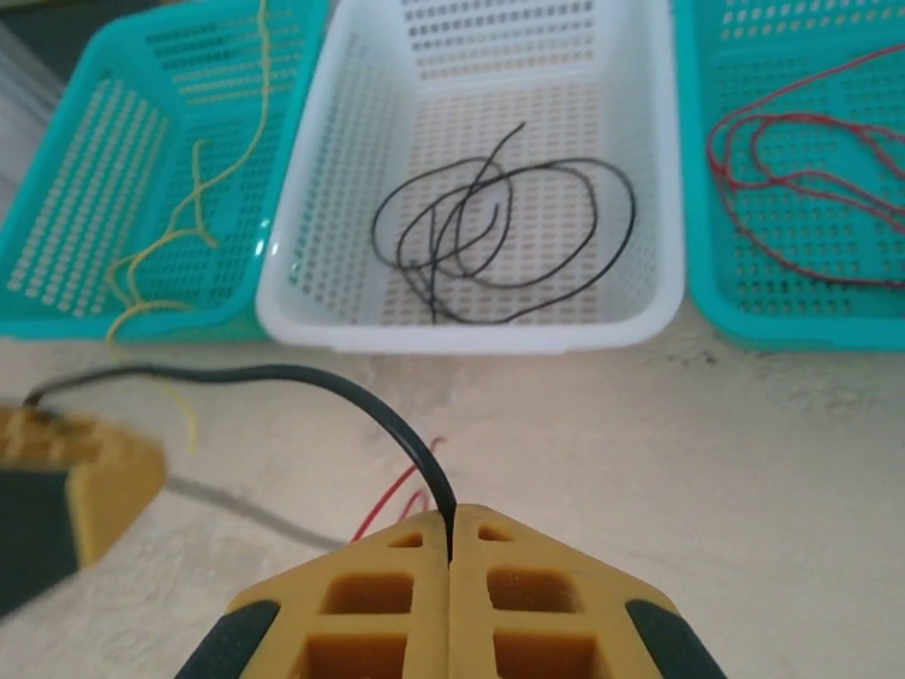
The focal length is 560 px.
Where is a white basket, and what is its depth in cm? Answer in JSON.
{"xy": [422, 84], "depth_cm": 53.6}
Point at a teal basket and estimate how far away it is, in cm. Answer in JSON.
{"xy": [167, 78], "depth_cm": 58.5}
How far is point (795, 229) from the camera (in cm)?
40.1
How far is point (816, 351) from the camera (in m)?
0.367
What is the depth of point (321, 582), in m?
0.069
